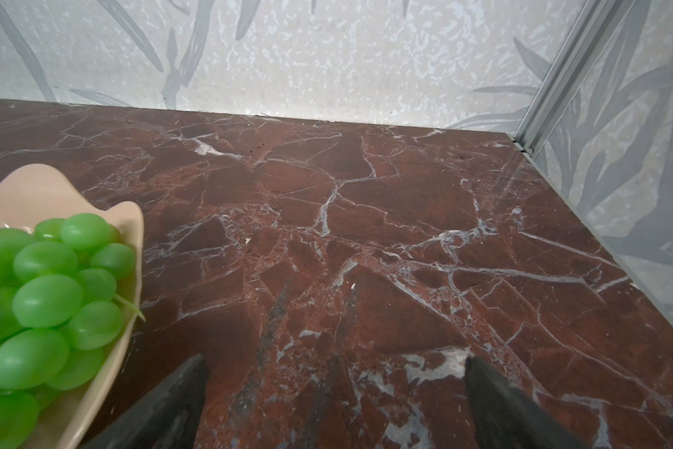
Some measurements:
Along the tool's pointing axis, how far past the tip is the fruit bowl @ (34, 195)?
109 mm
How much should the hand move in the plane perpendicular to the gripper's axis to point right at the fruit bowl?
Left: 205 mm, up: 20 mm
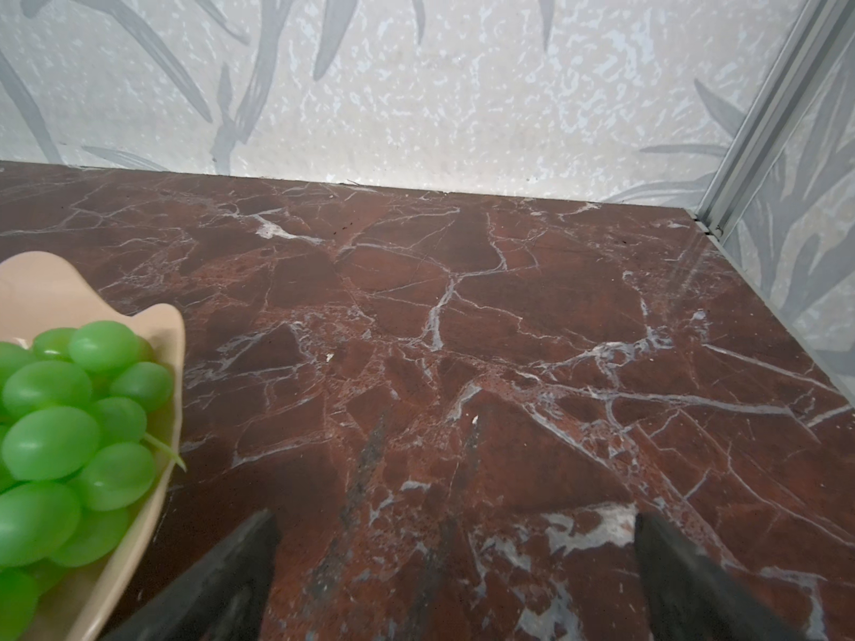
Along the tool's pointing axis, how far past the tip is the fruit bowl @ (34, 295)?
108 mm
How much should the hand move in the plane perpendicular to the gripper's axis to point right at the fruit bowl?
Left: 207 mm, up: 18 mm
